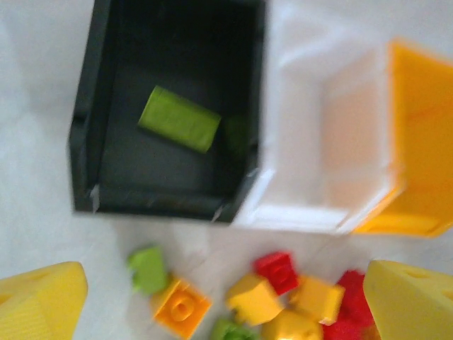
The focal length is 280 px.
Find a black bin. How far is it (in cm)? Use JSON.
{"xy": [197, 49], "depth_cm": 27.1}
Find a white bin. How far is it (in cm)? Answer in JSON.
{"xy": [326, 173], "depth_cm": 29.0}
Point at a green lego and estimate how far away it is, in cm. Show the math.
Location: (150, 279)
Edge pixels: (142, 249), (153, 292)
Size in the image = sqrt((153 - 142)**2 + (292 - 249)**2) = 44 px
Actual size ~ 3.2 cm
Distance from the camera = focal length * actual size / size in the image = 280 * 3.2 / 44 = 20.4 cm
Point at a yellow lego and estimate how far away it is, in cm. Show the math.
Location: (253, 299)
Edge pixels: (240, 280), (264, 321)
Size in the image = sqrt((264 - 240)**2 + (321 - 280)**2) = 48 px
Actual size ~ 3.9 cm
Distance from the camera = focal length * actual size / size in the image = 280 * 3.9 / 48 = 22.8 cm
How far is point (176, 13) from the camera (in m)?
0.228
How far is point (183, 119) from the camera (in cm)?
24.9
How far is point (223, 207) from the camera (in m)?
0.215
